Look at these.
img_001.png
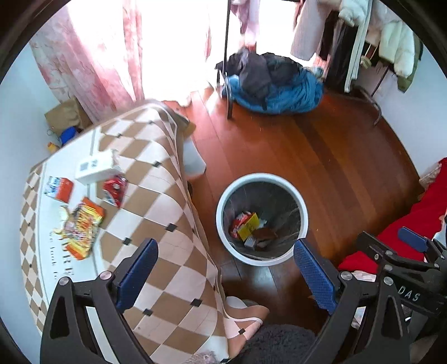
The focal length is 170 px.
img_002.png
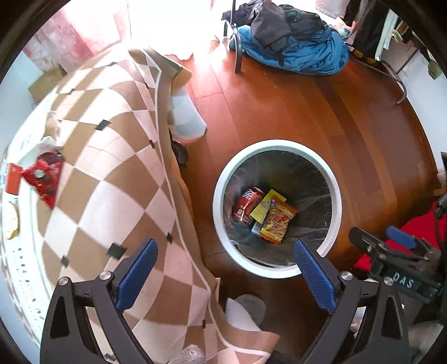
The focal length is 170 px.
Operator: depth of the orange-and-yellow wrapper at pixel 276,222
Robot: Roughly 17.3 in.
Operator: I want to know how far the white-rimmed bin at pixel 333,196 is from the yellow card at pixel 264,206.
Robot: Roughly 8.5 in.
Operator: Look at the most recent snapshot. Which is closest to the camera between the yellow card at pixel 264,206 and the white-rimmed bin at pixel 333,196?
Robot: The white-rimmed bin.
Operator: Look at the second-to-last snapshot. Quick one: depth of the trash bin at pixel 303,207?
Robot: Roughly 17.3 in.
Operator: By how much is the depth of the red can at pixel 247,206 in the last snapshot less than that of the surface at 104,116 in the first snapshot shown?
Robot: 8.1 in.
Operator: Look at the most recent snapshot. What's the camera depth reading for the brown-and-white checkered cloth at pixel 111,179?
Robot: Roughly 4.8 in.
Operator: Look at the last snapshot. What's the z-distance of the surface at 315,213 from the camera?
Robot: Roughly 13.7 in.
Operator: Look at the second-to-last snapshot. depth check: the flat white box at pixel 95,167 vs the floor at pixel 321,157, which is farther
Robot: The floor.
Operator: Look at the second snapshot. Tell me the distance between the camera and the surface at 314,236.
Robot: Roughly 12.6 in.
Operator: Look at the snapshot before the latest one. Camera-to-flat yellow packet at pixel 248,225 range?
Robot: Roughly 24.1 in.
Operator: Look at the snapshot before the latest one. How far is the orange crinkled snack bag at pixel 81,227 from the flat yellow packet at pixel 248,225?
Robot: Roughly 20.6 in.
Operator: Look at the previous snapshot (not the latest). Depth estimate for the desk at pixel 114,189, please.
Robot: Roughly 9.6 in.
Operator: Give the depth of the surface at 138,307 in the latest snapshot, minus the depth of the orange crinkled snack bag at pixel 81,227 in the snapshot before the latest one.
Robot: -5.2 in.
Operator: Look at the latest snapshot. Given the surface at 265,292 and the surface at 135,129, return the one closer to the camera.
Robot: The surface at 135,129.
